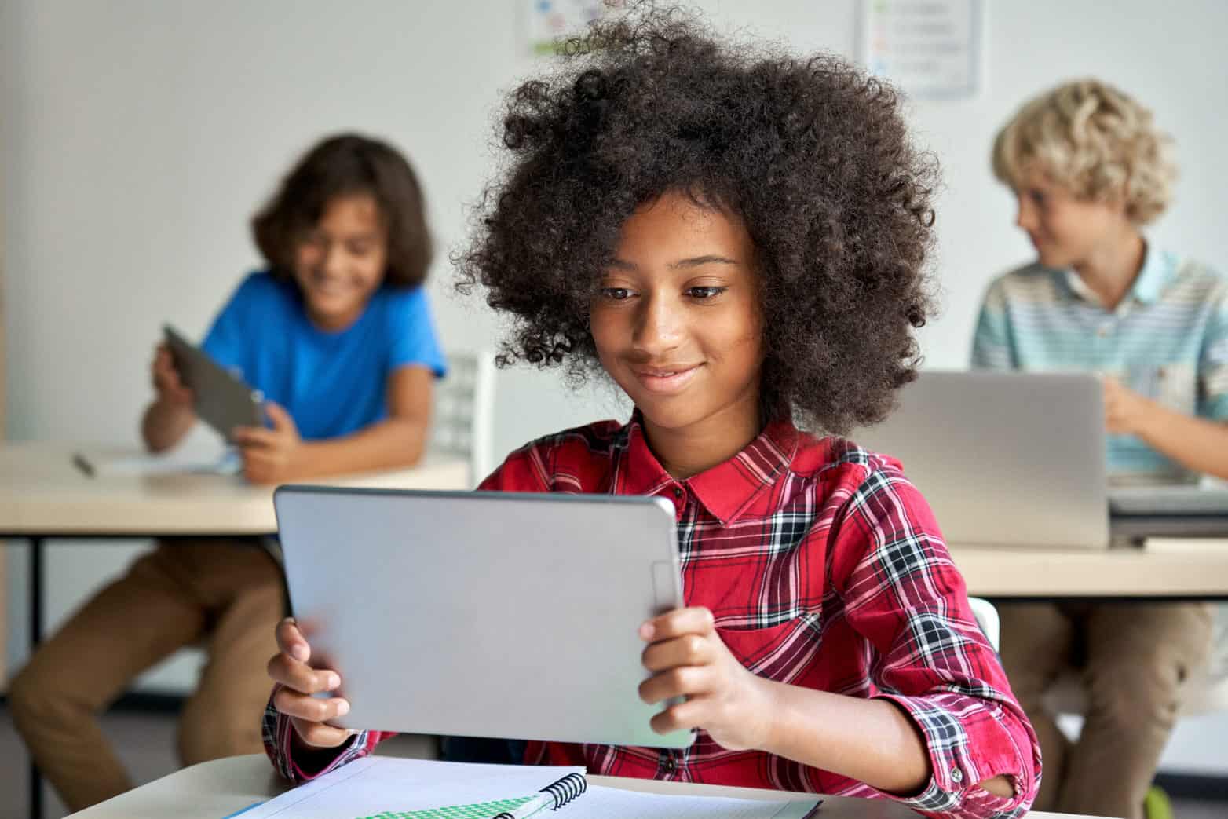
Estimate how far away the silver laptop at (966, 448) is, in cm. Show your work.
Opposite edges: (854, 439), (1106, 439)
Real size ≈ 32.6 cm
Apparent size = 1106 - 854 = 252 px
Focal length ≈ 1380 px
Distance = focal length * real size / apparent size = 1380 * 32.6 / 252 = 178.5 cm
